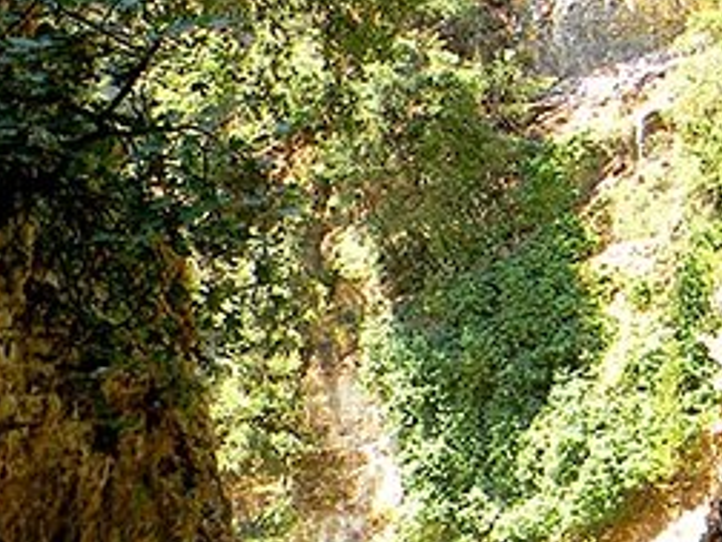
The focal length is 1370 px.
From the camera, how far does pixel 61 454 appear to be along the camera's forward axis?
357 inches

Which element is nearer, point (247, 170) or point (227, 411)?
point (247, 170)

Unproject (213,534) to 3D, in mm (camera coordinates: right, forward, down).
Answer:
(-1381, 12874, 2483)

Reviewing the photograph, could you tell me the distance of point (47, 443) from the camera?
29.1ft

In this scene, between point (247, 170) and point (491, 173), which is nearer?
point (247, 170)

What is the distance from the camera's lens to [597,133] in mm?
26777

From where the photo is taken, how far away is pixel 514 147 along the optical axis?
2575cm

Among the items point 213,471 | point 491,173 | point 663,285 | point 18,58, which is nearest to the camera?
point 18,58

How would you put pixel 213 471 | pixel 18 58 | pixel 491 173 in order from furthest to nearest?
1. pixel 491 173
2. pixel 213 471
3. pixel 18 58

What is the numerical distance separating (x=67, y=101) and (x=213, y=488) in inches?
240

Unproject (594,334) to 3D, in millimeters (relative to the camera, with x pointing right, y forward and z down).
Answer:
(3968, 23020, 1073)

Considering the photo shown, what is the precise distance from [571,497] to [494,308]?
15.0ft

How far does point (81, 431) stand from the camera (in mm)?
9215

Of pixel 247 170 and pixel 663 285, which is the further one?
pixel 663 285

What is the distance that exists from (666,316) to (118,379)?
42.6 feet

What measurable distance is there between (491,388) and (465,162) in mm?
4062

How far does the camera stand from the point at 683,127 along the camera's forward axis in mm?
23587

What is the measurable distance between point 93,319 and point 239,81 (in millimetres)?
3564

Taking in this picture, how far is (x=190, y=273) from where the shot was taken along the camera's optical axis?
11.7 metres

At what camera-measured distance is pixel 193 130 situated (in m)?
8.53

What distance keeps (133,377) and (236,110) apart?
290 centimetres

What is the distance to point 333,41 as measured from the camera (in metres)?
12.9

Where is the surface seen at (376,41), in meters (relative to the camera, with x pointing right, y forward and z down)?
(0.16, 13.21, -2.17)
